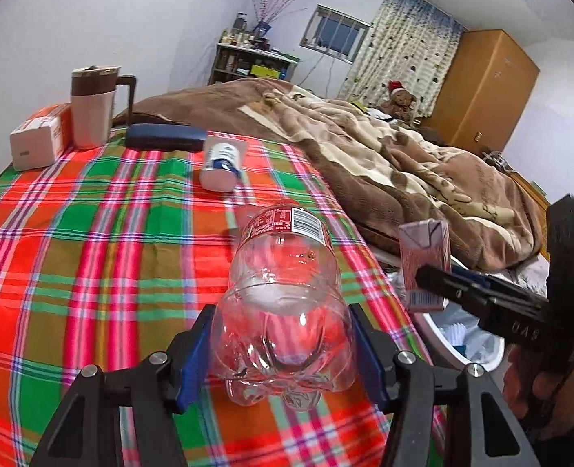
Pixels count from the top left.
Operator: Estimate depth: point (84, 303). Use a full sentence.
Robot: The distance between the camera and point (84, 303) comes out to 14.9 cm.
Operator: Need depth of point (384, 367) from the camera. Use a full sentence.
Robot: Looking through the camera, point (384, 367) is about 7.1 cm away.
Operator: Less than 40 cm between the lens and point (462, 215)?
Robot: No.
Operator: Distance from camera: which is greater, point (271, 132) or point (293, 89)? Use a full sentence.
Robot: Checking point (271, 132) against point (293, 89), the farther from the camera turns out to be point (293, 89).
